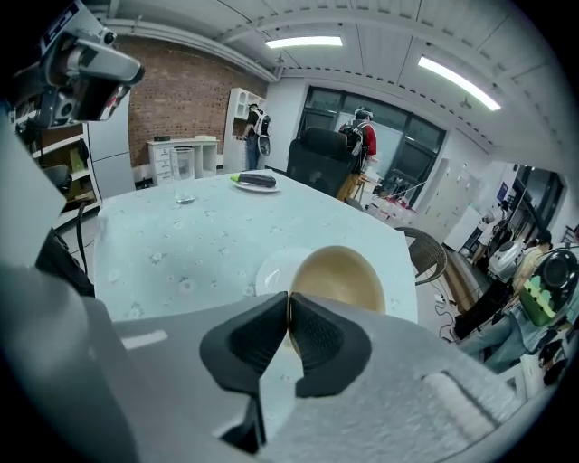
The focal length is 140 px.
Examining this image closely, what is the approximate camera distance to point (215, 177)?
1.538ft

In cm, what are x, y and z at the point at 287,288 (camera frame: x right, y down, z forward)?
(-0.3, 8.6, 18.1)

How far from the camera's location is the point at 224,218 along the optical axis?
28.5cm

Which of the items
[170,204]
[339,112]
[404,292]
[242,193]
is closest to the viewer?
[404,292]

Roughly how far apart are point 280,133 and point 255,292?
410.1 centimetres

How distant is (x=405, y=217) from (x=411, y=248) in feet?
7.46

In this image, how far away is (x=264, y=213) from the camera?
1.116ft

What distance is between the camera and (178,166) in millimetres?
235

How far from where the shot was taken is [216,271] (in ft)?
0.59

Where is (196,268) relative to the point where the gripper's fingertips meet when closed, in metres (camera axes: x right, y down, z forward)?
(-0.128, 0.008, 0.067)

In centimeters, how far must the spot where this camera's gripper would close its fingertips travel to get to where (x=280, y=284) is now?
8.1

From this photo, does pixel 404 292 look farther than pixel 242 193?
No

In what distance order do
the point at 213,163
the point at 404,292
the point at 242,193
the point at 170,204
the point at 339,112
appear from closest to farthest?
1. the point at 404,292
2. the point at 170,204
3. the point at 242,193
4. the point at 213,163
5. the point at 339,112

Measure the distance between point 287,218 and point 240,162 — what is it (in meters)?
3.11

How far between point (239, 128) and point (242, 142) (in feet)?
1.66

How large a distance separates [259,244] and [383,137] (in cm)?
386.9

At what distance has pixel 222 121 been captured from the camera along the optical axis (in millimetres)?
2467

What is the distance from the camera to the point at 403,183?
2.71 m

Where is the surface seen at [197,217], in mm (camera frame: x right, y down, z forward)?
(-199, -19, 265)

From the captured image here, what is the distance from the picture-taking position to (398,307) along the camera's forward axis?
7.16 inches

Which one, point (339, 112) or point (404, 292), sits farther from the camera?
point (339, 112)

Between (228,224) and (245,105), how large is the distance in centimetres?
361.4

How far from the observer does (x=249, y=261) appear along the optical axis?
21.0 cm

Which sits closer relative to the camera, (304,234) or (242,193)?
(304,234)

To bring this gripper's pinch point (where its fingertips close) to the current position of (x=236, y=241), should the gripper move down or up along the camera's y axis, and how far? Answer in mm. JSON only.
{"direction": "up", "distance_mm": 25}

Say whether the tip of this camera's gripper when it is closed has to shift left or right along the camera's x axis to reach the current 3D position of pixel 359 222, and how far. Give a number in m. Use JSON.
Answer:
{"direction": "right", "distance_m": 0.241}

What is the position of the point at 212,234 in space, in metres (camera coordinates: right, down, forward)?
(-0.145, 0.015, 0.236)
